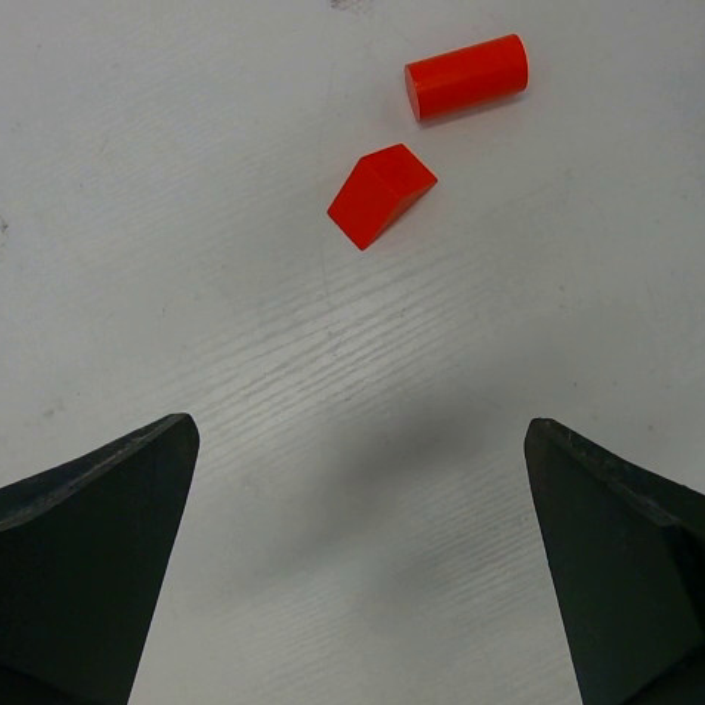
Which half of the photo would a careless crop have to discard to lose the red cylinder at [484, 73], left or right?
Answer: right
Which way should the red cylinder at [484, 73] slide to get farther from the centre of the photo, right or left?
Answer: right
